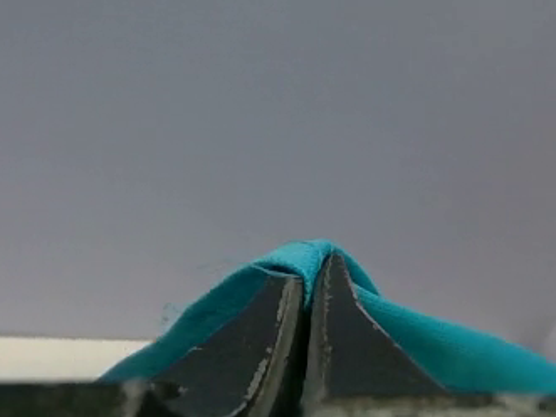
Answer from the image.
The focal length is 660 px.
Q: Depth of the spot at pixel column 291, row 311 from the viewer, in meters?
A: 0.107 m
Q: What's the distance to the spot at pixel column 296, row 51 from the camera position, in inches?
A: 26.0 in
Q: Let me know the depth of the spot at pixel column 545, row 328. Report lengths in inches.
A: 43.1 in
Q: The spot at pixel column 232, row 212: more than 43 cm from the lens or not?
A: yes
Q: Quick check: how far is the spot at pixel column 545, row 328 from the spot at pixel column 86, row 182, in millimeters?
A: 796 mm
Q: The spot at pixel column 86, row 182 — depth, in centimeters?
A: 69.8 cm
